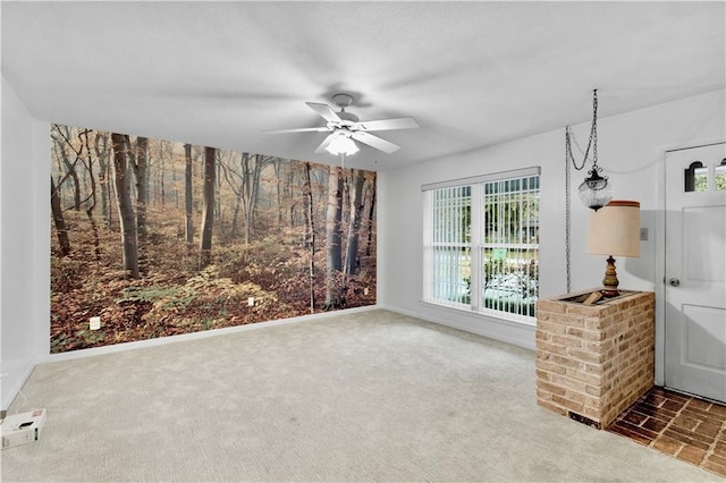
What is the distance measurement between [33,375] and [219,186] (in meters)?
2.73

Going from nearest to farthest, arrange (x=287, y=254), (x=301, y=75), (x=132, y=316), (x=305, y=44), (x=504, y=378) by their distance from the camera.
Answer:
1. (x=305, y=44)
2. (x=301, y=75)
3. (x=504, y=378)
4. (x=132, y=316)
5. (x=287, y=254)

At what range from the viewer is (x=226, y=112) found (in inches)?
131

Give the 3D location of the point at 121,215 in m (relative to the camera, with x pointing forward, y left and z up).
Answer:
(4.12, 2.80, 0.30)

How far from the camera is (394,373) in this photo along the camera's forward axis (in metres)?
3.29

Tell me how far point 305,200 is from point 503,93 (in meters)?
3.35

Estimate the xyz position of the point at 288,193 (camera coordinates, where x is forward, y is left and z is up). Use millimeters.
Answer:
(5309, 1115, 723)

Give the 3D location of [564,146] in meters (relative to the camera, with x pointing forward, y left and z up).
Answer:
(3.77, -2.14, 1.01)

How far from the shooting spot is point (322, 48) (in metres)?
2.18

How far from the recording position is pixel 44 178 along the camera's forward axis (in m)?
3.71

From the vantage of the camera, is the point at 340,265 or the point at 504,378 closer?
the point at 504,378

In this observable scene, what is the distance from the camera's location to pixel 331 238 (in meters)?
5.78

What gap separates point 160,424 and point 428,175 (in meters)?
4.41

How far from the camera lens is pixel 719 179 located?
2.82 meters

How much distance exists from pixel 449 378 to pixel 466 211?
2.49 m

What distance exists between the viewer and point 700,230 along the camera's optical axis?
2.90 m

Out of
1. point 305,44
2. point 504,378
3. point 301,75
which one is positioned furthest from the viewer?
point 504,378

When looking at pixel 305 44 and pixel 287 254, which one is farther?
pixel 287 254

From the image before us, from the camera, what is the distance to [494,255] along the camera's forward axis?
180 inches

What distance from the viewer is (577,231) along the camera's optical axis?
369cm

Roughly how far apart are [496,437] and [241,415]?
173cm

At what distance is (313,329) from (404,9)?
4.02 metres

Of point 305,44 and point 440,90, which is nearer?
point 305,44
